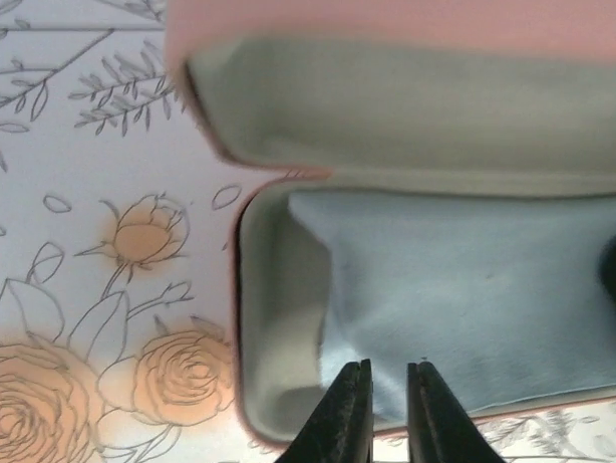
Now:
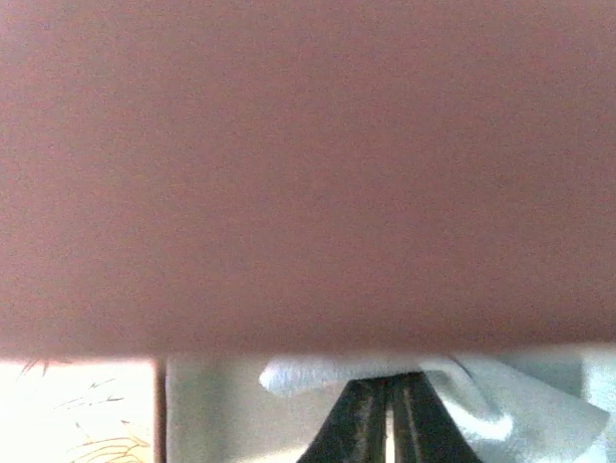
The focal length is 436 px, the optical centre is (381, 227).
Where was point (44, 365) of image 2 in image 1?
[130, 271]
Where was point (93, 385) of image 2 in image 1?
[169, 287]
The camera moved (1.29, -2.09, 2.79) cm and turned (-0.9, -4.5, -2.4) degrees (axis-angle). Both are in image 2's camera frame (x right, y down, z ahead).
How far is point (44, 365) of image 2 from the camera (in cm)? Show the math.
In image 1: (130, 271)
Lens distortion: small
Corrected for the turn = (130, 271) rotated by (0.9, 4.5, 2.4) degrees = (173, 253)
Disparity in x = 173 - 44 = 129 px
Pixels from centre = 173 - 381 = -208 px
Depth = (focal length * move right - pixels from centre * move ahead) / disparity = (436 * 1.29 - (-208) * 2.79) / 129 = (562.44 - (-580.32)) / 129 = 1142.76 / 129 = 8.9 cm
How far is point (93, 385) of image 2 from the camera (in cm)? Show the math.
In image 1: (169, 287)
Lens distortion: small
Corrected for the turn = (169, 287) rotated by (0.9, 4.5, 2.4) degrees = (208, 270)
Disparity in x = 208 - 93 = 115 px
Pixels from centre = 208 - 381 = -173 px
Depth = (focal length * move right - pixels from centre * move ahead) / disparity = (436 * 1.29 - (-173) * 2.79) / 115 = (562.44 - (-482.67)) / 115 = 1045.11 / 115 = 9.1 cm
